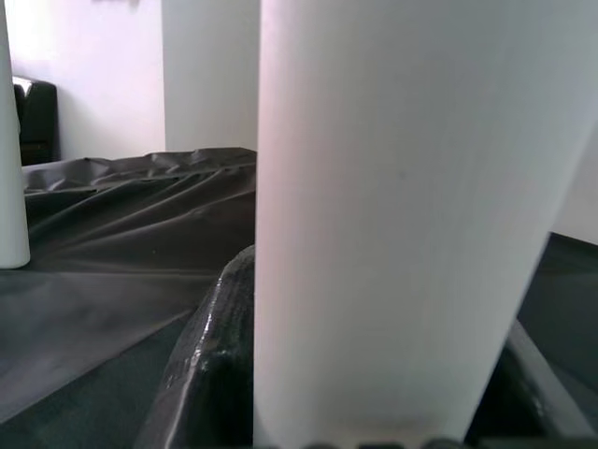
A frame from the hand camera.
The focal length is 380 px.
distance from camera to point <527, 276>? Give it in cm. From where the picture was taken, point <527, 276> is about 6 cm away.
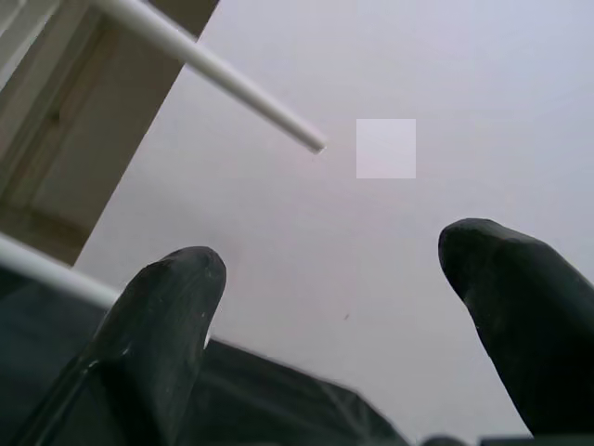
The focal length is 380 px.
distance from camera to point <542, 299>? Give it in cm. From where the picture was taken, point <542, 299> is about 7 cm away.
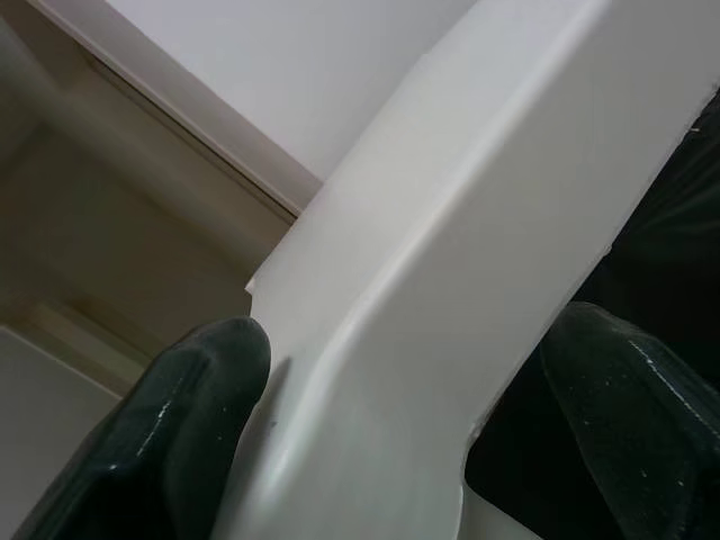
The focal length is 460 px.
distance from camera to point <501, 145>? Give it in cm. From where the picture was taken, point <501, 145> is about 9 cm away.
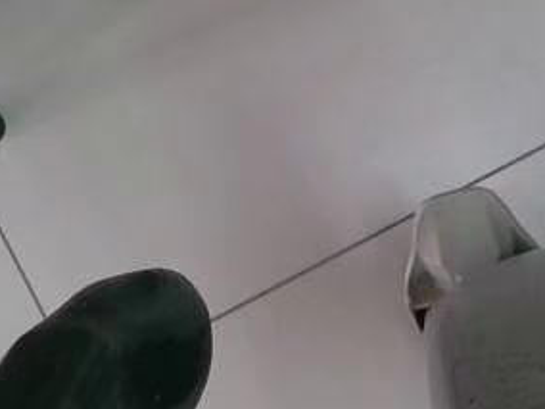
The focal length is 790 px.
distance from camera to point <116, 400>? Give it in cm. From where the picture was taken, point <116, 400> is about 8 cm away.
